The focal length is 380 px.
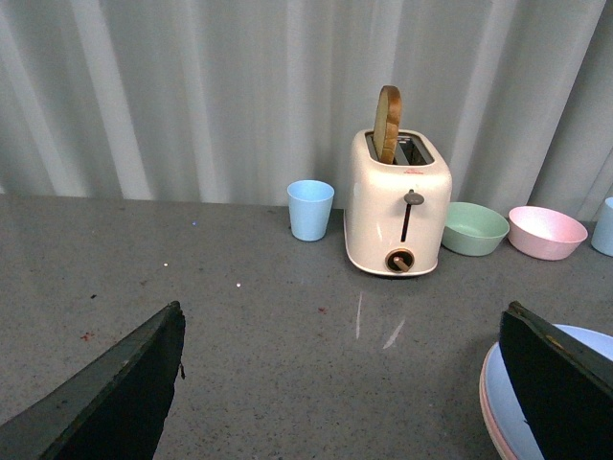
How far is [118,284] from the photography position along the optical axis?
53.4cm

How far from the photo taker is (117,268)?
22.21 inches

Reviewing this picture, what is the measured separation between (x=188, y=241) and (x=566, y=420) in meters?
0.612

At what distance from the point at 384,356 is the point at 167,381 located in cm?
38.4

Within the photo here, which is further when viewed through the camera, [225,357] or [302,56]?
[302,56]

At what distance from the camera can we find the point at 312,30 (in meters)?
0.595

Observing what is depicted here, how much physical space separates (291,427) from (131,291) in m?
0.297

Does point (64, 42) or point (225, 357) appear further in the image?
point (64, 42)

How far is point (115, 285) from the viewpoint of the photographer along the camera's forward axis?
534 millimetres

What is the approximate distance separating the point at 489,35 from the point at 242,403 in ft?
1.985

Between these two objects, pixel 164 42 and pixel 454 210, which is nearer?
pixel 164 42

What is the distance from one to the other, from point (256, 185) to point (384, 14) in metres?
0.368

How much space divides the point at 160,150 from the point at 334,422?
58.4 centimetres

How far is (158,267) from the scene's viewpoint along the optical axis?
0.568 m

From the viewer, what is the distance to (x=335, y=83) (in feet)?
2.140

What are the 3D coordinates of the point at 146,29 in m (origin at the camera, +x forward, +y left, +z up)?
(0.615, 0.260, 0.335)

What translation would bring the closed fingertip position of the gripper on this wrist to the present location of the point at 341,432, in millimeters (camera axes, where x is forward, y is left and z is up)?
(255, -24, -163)

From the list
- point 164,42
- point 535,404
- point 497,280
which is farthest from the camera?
point 164,42

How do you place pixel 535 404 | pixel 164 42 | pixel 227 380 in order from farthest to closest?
1. pixel 164 42
2. pixel 227 380
3. pixel 535 404

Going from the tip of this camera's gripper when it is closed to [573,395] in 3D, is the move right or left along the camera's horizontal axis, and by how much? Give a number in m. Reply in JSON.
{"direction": "right", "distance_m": 0.044}

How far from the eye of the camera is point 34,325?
46.5 centimetres

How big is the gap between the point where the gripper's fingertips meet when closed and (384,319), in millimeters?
406

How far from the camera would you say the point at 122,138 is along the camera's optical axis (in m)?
0.684

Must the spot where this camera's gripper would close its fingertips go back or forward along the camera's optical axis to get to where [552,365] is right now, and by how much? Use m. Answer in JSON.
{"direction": "back", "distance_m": 0.022}

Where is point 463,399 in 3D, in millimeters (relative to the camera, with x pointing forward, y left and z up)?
(391, -162, -168)

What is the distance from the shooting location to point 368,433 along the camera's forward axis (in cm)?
35.6

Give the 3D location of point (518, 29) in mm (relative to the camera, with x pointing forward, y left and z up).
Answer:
(584, -328, 318)
